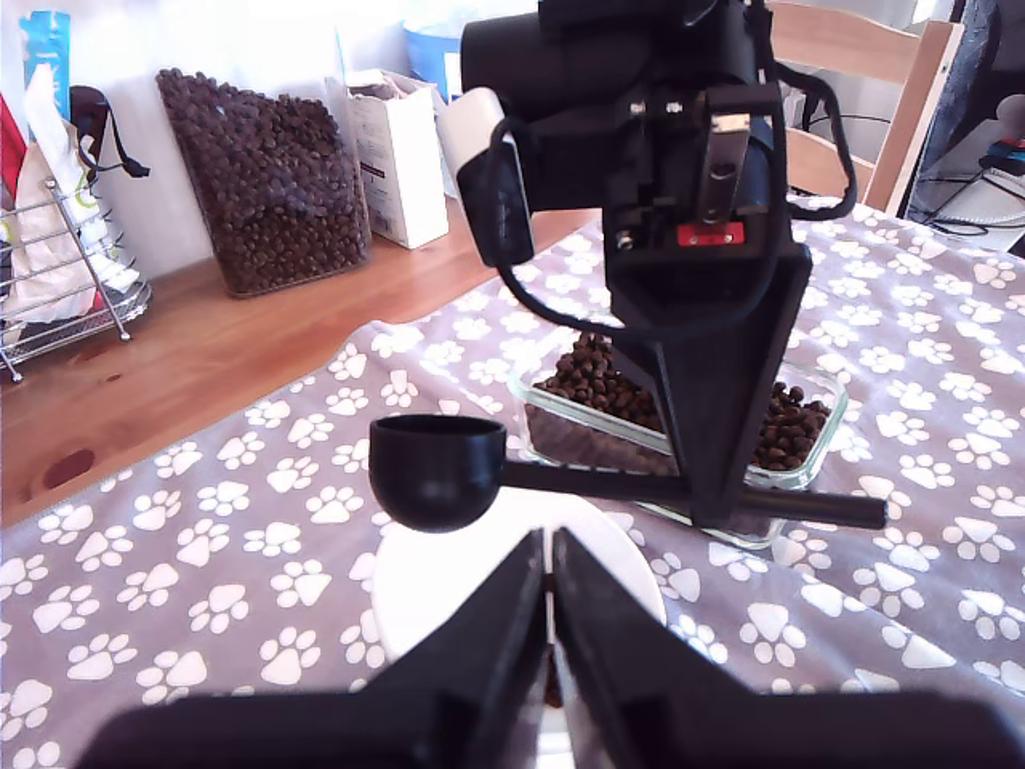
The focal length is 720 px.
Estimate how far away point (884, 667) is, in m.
0.351
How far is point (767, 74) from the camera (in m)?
0.268
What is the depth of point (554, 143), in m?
0.262
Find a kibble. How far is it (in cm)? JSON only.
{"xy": [268, 161], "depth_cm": 61.7}
